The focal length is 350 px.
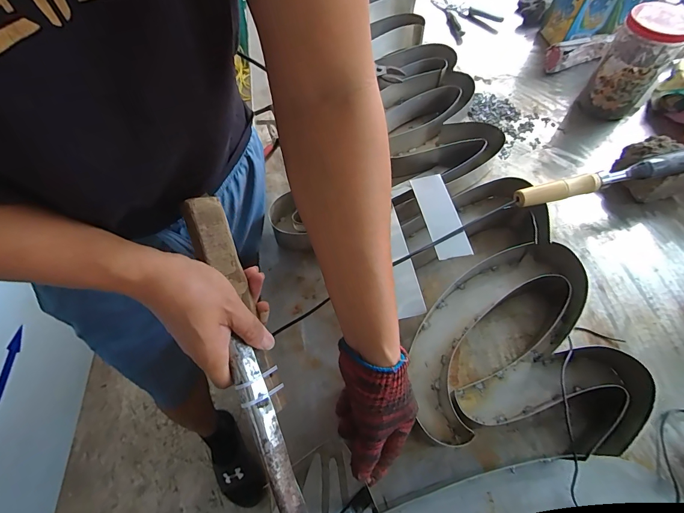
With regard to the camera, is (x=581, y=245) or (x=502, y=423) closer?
(x=502, y=423)

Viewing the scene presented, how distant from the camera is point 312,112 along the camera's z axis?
0.27 meters

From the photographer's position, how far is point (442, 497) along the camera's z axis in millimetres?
397

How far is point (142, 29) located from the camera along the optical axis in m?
0.19

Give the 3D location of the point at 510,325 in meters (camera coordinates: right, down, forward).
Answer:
(0.240, 0.099, 0.501)

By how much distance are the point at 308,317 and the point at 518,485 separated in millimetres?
322

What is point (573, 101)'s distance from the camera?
0.74m

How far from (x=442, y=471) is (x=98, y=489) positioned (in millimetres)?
1143

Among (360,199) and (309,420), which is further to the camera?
(309,420)

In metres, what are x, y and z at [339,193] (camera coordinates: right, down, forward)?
(-0.002, -0.052, 0.294)

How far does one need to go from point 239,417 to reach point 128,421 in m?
0.36

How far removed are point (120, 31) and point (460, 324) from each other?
18.66 inches

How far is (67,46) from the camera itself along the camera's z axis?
17.9 cm

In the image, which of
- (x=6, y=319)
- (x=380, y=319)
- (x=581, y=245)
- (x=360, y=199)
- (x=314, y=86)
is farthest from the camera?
(x=6, y=319)

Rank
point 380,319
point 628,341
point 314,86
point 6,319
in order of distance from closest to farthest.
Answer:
point 314,86
point 380,319
point 628,341
point 6,319

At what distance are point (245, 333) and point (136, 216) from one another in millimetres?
143

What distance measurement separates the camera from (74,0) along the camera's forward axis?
6.63 inches

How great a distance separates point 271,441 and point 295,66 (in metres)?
0.32

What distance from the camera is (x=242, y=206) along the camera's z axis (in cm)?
49.4

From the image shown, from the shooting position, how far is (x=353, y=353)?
1.137 feet

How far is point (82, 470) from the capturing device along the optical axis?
3.517 ft

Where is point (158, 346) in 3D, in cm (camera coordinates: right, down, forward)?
(-27.9, 13.7, 53.7)
